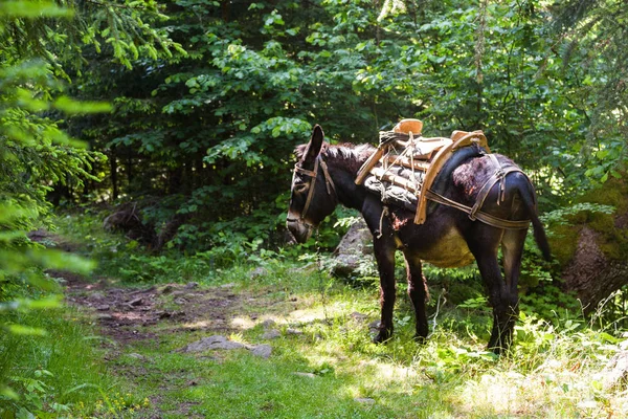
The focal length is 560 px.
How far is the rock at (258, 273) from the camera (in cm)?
1018.8
